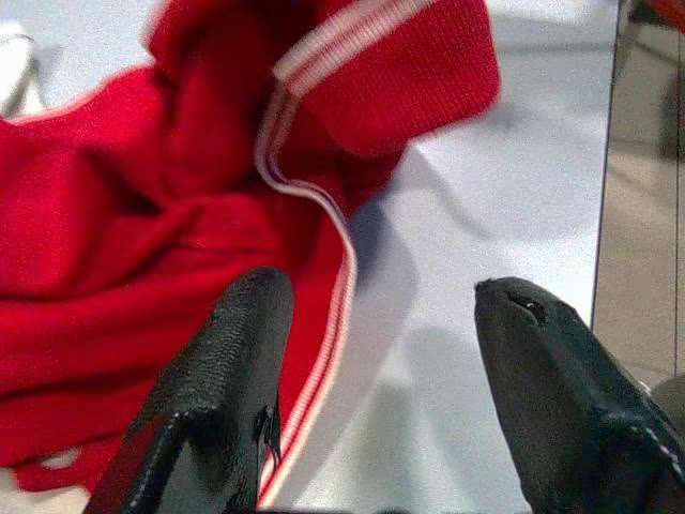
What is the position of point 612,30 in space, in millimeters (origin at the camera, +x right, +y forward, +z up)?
(127, 203, 108)

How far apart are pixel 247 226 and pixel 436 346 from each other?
0.076 m

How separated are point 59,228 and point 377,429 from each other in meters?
0.120

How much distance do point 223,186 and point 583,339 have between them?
4.66 inches

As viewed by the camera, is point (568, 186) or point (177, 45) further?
point (568, 186)

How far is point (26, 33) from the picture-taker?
309mm

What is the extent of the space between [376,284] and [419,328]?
0.90 inches

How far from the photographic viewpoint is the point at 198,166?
0.143 meters

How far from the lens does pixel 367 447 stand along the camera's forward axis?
137 mm

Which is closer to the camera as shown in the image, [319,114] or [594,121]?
[319,114]

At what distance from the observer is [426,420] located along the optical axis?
138mm

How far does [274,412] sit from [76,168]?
119 mm

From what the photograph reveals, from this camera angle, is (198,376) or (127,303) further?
(127,303)

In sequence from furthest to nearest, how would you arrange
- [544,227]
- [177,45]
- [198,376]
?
[544,227]
[177,45]
[198,376]

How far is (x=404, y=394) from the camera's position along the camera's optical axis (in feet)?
0.469

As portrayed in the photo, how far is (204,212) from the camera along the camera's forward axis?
14.9 centimetres

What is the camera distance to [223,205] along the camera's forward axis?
14.8 centimetres

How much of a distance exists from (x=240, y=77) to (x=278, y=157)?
0.026m

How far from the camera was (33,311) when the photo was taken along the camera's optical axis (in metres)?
0.136

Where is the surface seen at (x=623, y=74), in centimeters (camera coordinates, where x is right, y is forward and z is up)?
(14.4, 22.1, 9.6)

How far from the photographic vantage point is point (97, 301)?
13.8 centimetres

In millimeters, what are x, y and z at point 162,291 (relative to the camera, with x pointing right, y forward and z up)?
(-58, 141, -10)

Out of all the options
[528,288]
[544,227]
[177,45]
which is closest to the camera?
[528,288]
